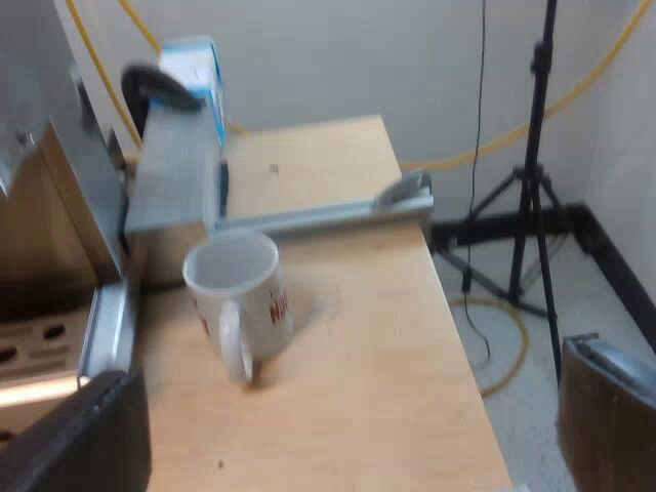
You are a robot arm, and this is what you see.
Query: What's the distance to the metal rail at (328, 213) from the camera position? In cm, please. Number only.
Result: 66.9
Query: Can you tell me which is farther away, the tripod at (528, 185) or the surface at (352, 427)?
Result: tripod at (528, 185)
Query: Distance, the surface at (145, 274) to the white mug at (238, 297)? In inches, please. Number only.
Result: 7.1
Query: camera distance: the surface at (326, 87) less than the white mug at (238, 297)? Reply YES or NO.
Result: NO
